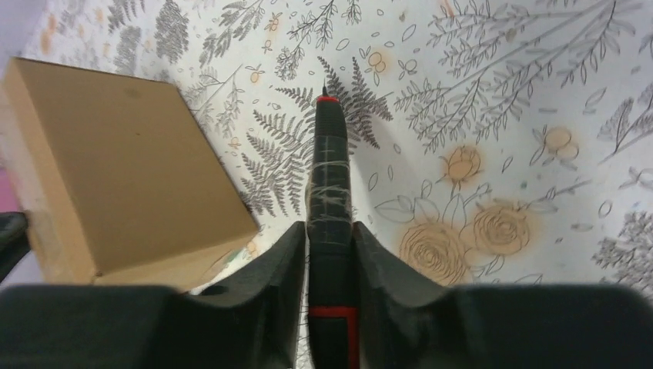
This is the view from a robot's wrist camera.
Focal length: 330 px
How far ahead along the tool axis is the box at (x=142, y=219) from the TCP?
approximately 3.7 centimeters
